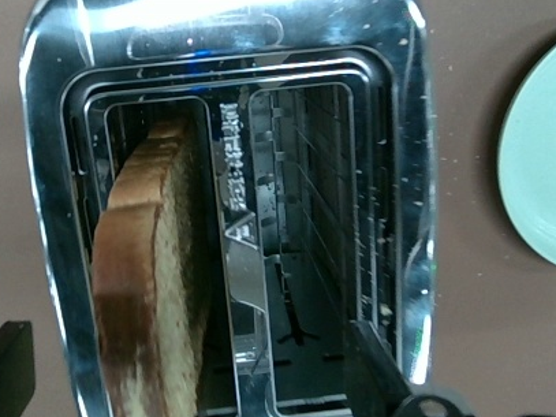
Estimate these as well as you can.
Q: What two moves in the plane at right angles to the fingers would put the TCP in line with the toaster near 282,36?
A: Right: 1.2 inches / up: 3.7 inches.
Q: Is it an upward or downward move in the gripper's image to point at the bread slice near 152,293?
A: Up.
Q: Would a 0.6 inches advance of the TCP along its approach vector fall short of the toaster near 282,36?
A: Yes.
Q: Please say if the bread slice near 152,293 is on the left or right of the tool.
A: Left.
